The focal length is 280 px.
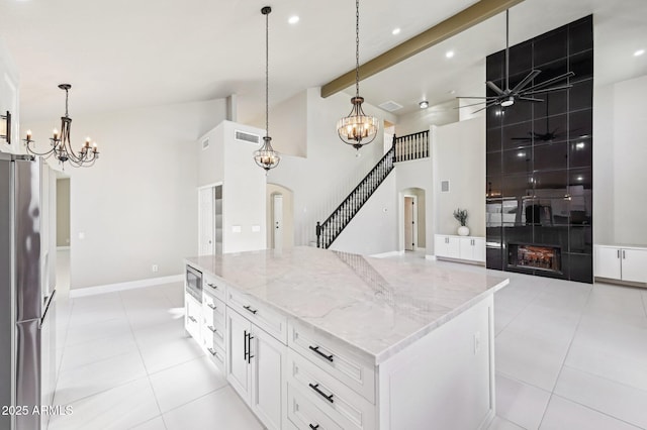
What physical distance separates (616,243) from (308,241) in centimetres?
701

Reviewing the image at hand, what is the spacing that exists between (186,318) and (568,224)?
7304 mm

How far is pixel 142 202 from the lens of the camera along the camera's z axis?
5.52m

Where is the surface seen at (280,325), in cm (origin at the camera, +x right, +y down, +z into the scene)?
(-24, 63, 157)

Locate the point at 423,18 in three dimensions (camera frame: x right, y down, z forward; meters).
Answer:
(1.88, -3.71, 5.21)

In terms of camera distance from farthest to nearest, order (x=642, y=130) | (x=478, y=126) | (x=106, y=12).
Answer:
1. (x=478, y=126)
2. (x=642, y=130)
3. (x=106, y=12)

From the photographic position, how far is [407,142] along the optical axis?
963cm

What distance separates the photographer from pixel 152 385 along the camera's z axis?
2393mm

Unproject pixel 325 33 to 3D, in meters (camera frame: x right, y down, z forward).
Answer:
(0.03, -3.17, 4.82)

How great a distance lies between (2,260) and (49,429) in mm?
1423

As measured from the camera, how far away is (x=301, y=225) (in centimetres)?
769

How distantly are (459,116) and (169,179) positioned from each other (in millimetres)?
9485

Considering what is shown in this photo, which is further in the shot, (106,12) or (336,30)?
(336,30)

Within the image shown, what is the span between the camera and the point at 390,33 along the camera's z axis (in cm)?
557

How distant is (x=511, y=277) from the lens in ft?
20.3

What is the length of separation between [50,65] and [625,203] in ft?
33.1

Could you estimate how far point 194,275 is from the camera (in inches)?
115

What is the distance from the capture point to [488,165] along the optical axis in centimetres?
707

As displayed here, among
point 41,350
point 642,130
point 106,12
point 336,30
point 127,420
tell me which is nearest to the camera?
point 41,350

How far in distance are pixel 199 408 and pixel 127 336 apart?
6.16 ft

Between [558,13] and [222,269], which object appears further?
[558,13]

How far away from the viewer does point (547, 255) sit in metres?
6.15

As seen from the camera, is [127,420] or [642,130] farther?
[642,130]
